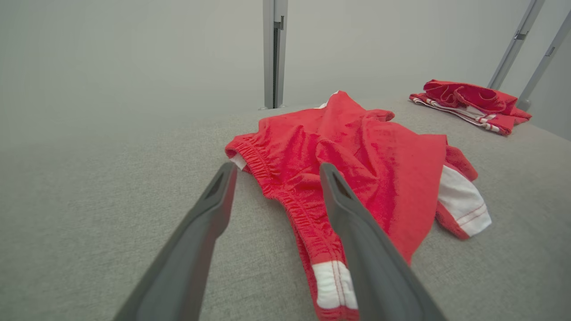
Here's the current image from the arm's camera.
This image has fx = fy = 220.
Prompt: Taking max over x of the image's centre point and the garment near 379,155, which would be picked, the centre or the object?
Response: the object

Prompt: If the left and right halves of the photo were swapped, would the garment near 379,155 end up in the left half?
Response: yes

